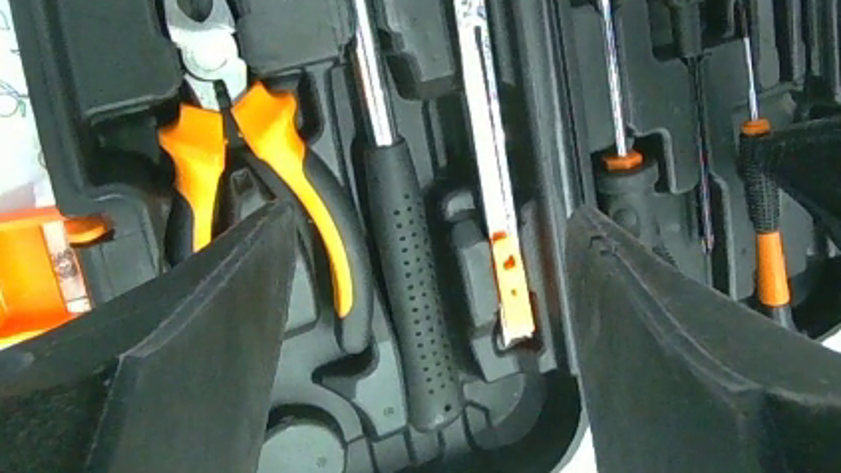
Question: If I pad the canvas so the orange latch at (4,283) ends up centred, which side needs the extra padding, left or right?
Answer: Left

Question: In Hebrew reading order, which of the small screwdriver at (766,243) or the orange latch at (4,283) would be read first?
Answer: The small screwdriver

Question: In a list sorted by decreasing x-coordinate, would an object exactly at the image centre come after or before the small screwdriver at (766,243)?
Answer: After

